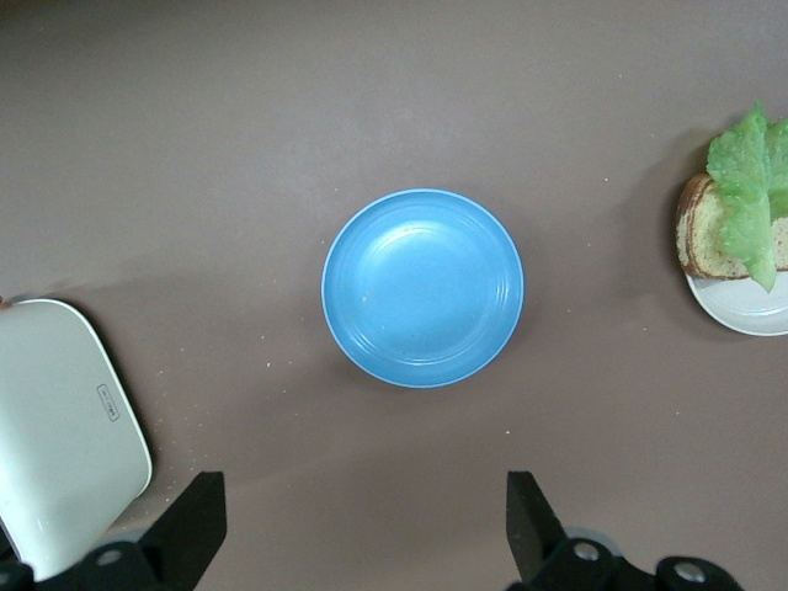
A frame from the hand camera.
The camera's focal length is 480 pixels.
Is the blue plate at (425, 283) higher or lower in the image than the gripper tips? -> higher
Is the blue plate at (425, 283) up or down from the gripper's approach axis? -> up
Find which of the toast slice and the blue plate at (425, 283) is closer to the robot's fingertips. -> the blue plate
